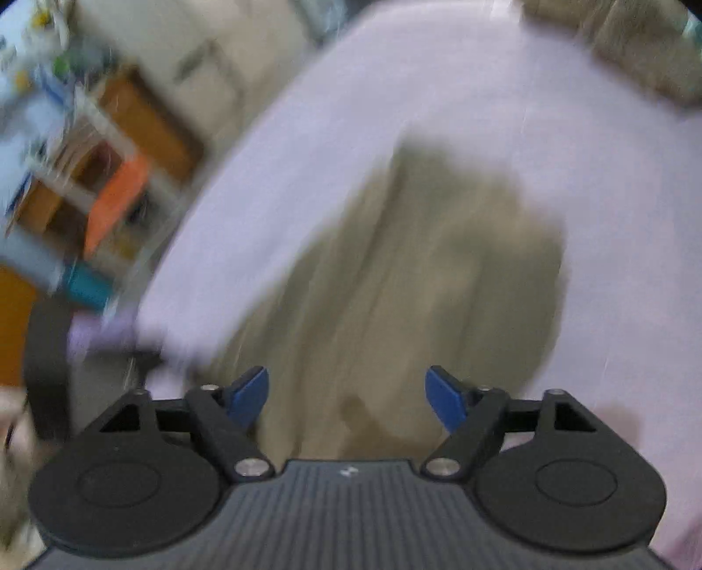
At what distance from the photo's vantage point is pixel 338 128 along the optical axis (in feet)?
1.195

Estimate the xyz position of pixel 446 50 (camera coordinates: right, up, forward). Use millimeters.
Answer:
(151, 364, 371)

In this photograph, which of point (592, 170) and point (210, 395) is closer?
point (210, 395)

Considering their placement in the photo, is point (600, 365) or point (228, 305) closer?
point (600, 365)

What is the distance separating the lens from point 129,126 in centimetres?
111.0

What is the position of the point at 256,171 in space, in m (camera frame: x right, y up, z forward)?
(-0.117, 0.158, 0.391)

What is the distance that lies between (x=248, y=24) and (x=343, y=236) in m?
1.855

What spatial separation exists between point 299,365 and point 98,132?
4.217 ft

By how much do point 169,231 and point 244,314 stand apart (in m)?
1.289

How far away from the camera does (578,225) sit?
0.216 metres

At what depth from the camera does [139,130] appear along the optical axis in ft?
3.831

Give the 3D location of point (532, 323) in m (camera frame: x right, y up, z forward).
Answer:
(0.117, -0.020, 0.180)

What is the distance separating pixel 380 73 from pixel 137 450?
0.496 meters

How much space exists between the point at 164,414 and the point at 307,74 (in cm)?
58.6

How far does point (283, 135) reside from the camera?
1.323ft

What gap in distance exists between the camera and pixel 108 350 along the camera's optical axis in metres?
0.224

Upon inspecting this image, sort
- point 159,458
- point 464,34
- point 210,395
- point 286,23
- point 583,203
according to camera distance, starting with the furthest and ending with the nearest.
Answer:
point 286,23 > point 464,34 > point 583,203 > point 210,395 > point 159,458

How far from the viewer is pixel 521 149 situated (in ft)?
0.869

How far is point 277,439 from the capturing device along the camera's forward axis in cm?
22.7

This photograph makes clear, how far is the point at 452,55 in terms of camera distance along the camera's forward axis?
1.188ft

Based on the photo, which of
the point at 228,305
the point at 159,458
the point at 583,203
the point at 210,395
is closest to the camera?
the point at 159,458

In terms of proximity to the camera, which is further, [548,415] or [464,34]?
[464,34]

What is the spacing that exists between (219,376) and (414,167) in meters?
0.252
